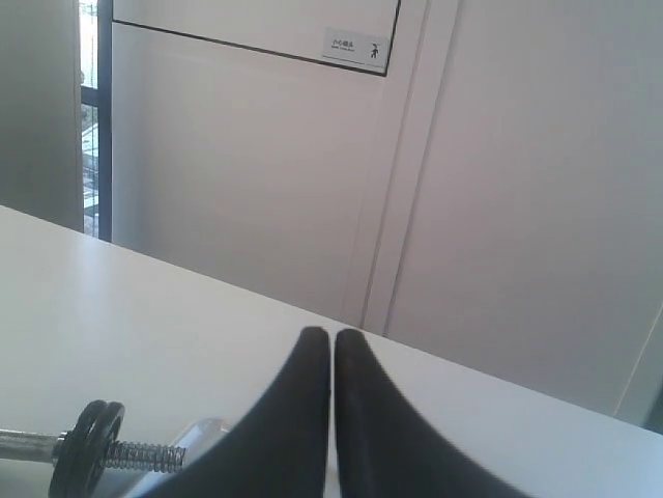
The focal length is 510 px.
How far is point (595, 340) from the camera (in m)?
1.201
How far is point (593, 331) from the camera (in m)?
1.195
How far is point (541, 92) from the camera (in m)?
1.069
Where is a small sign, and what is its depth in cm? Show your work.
Pixel: (355, 46)
Edge pixels: (323, 44), (387, 56)
Size in pixels = √((387 − 323)² + (56 − 44)²) = 65 px
Actual size ≈ 15.9 cm
Depth = focal length × actual size / size in pixels = 510 × 15.9 / 65 = 124.8 cm
